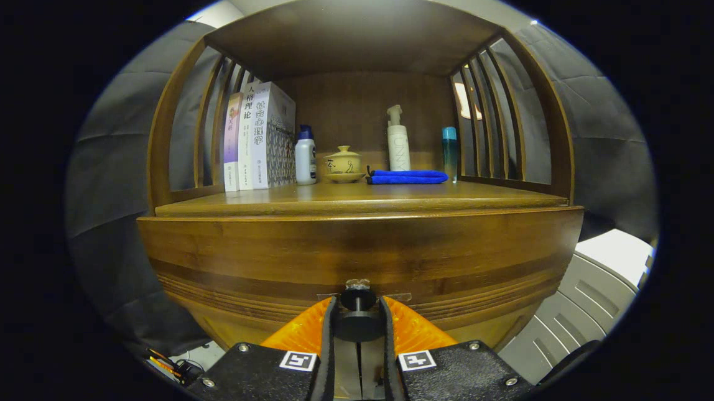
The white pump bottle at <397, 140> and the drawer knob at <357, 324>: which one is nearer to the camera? drawer knob
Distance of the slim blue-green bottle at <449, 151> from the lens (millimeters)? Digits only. 408
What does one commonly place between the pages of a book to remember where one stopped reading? A bookmark.
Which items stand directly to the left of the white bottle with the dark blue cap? The upright books.
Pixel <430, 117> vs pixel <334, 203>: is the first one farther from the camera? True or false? True.
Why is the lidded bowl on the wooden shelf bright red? It is yellow, not red.
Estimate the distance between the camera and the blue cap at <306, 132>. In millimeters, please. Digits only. 384
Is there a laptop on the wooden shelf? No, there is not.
